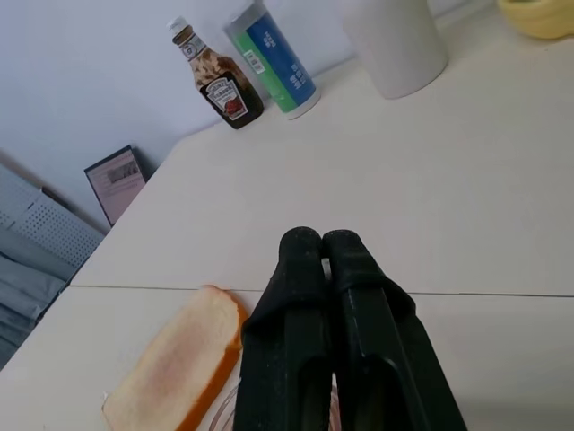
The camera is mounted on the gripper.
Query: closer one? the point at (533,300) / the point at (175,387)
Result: the point at (533,300)
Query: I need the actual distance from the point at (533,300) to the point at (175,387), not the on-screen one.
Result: 0.234 m
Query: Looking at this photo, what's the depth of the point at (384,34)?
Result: 0.323 m
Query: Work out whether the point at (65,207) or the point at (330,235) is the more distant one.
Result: the point at (65,207)
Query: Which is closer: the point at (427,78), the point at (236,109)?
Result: the point at (427,78)
